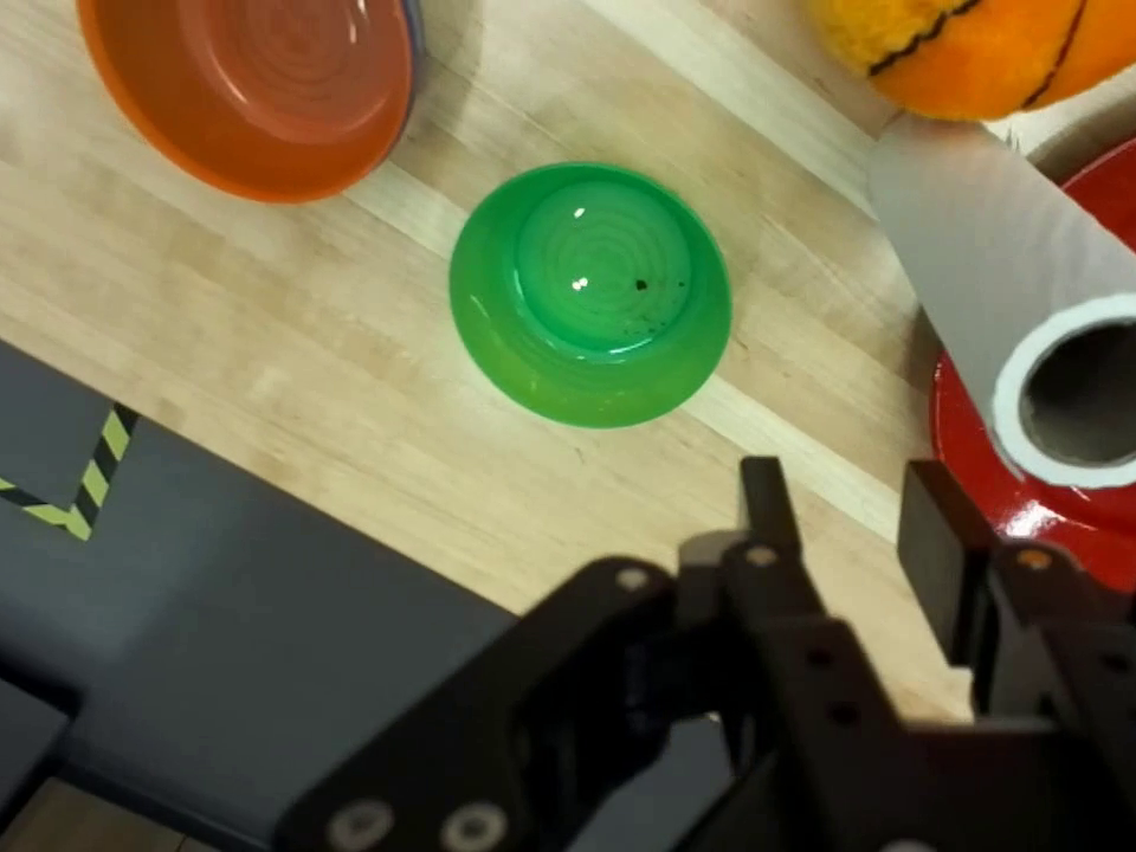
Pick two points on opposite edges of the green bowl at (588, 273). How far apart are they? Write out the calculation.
Physical size ≈ 11.7 cm
Opposite edges: (451, 295), (730, 295)
Size in pixels = 730 - 451 = 279 px
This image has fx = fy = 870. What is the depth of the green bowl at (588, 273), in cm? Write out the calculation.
Depth = focal length * physical size / size in pixels = 870 * 11.7 / 279 = 36.5 cm
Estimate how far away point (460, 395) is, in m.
0.44
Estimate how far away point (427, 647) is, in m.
1.89
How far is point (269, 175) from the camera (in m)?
0.35
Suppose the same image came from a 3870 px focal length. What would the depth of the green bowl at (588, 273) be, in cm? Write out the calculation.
Depth = focal length * physical size / size in pixels = 3870 * 11.7 / 279 = 162.3 cm
